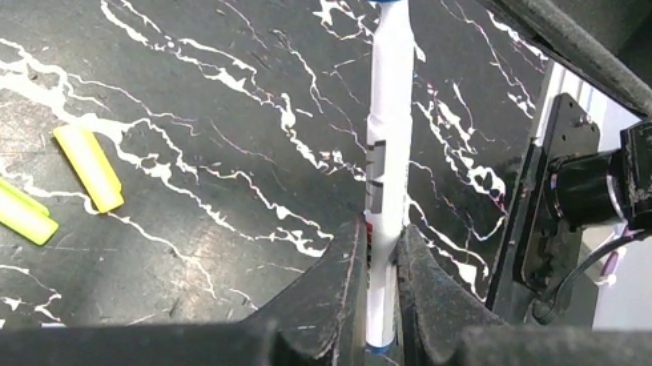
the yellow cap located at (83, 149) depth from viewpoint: 23.1cm
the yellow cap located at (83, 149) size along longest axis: 4.1cm
